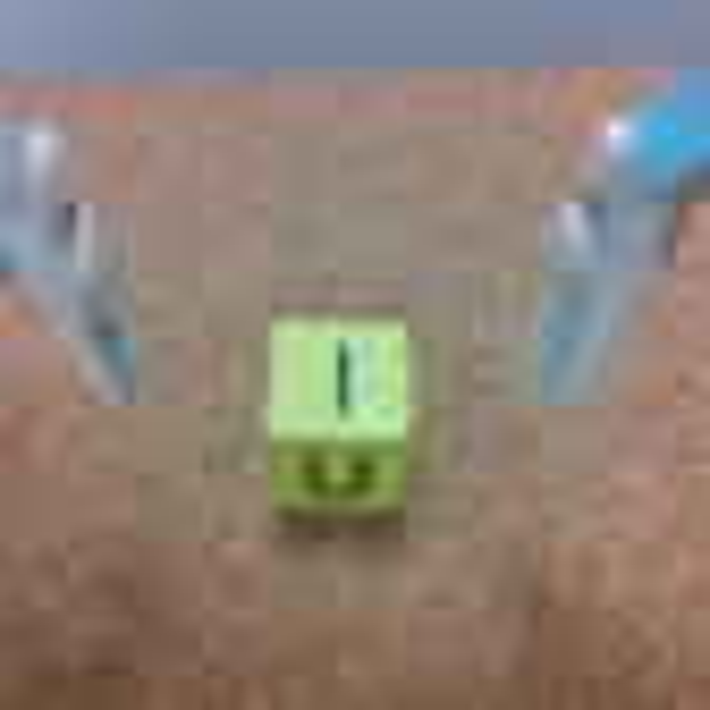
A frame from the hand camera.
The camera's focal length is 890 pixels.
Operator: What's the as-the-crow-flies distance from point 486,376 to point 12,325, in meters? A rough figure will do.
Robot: approx. 0.14 meters
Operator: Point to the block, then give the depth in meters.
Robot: 342,426, 0.21 meters
